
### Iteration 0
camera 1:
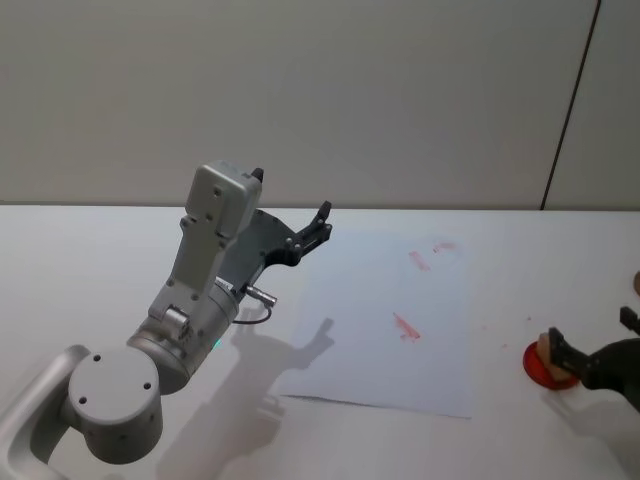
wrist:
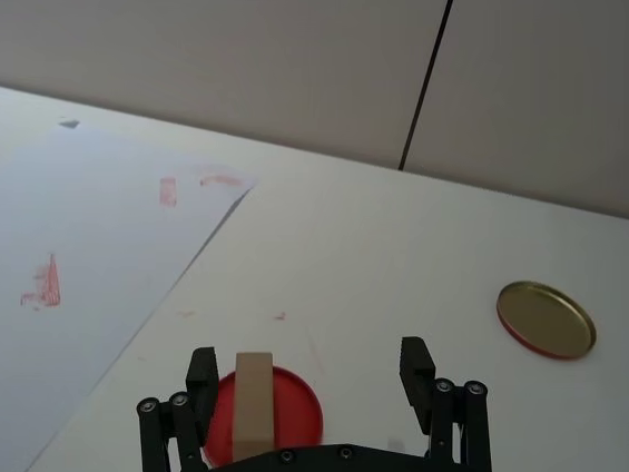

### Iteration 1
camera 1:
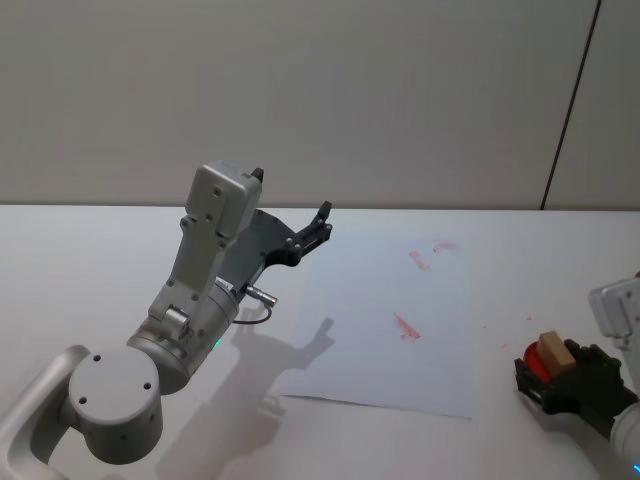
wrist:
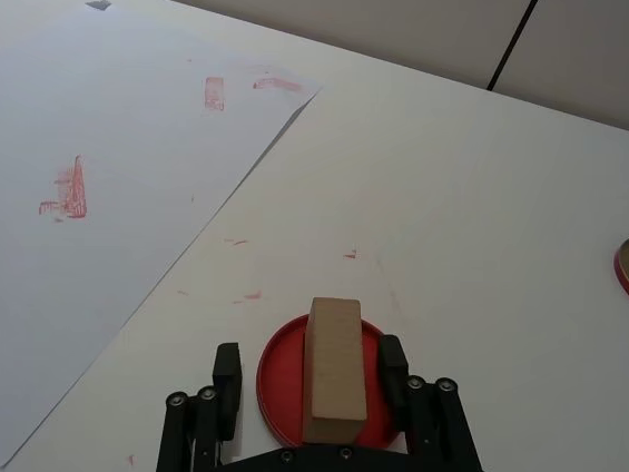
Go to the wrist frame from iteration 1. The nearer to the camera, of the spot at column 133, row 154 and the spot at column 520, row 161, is the spot at column 133, row 154.
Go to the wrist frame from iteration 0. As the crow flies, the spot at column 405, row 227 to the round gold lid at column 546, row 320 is 13.2 cm.
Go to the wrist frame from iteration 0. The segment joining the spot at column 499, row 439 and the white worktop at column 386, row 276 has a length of 13.5 cm.
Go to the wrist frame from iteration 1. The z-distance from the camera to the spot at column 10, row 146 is 25.6 cm.
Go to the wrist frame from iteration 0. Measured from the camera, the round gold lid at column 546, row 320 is 32.9 cm away.
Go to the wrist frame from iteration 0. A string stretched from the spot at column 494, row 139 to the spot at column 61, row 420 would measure 43.5 cm.
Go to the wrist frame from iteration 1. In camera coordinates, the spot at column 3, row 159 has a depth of 24.9 cm.
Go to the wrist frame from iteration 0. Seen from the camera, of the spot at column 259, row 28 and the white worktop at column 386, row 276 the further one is the spot at column 259, row 28.
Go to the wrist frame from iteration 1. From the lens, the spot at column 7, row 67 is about 29.7 cm away.
